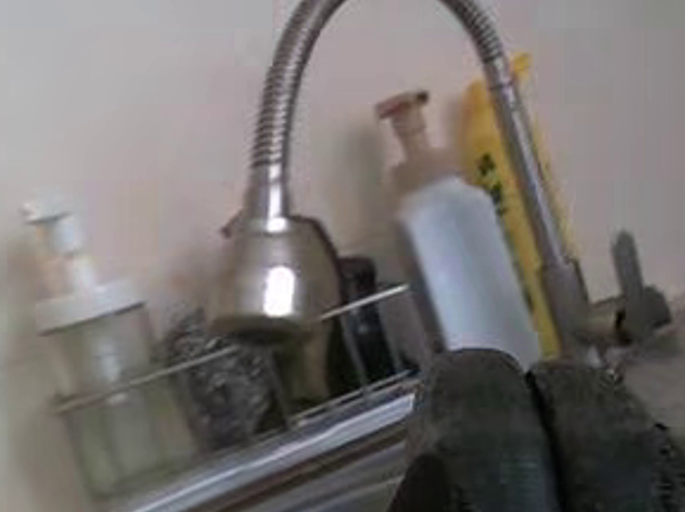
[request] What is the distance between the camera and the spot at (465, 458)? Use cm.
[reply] Roughly 7.0 cm.
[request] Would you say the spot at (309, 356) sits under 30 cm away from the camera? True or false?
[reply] False
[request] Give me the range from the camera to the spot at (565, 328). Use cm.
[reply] That's 51.3 cm.
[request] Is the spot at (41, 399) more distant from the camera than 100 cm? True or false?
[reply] False
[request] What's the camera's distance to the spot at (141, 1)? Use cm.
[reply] Estimated at 57.3 cm.
